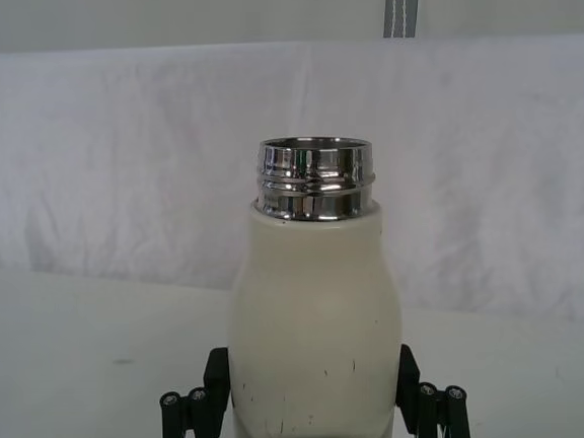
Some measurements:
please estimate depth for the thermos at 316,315 Around 5.1 in
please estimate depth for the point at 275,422 Around 5.5 in
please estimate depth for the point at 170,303 Around 19.4 in
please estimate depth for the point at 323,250 Around 5.1 in
